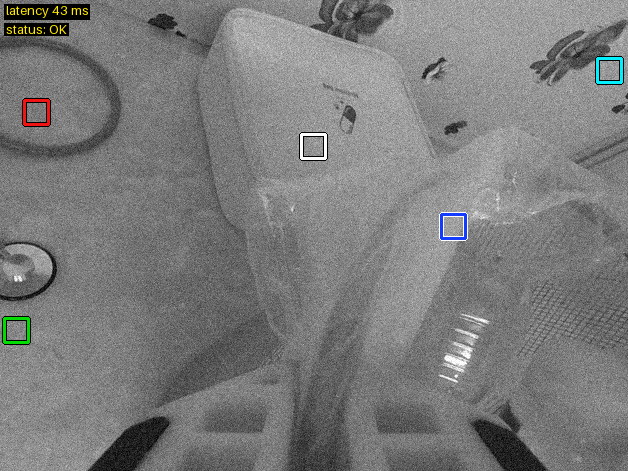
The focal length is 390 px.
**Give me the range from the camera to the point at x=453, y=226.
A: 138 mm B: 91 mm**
B

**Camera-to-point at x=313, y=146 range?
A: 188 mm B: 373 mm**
B

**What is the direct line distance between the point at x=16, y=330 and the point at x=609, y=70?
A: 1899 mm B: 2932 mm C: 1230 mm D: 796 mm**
D

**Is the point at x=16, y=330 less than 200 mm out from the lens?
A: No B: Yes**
A

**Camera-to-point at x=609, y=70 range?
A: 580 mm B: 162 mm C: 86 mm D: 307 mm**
A

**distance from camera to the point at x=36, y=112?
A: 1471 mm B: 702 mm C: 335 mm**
C

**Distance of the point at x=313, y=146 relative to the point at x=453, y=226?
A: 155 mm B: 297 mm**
B

